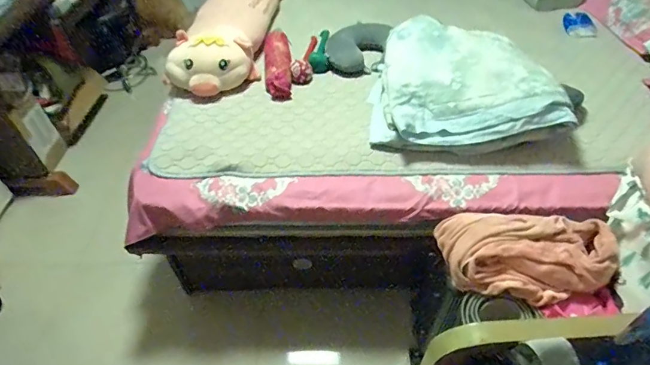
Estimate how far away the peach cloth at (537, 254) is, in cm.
91.2
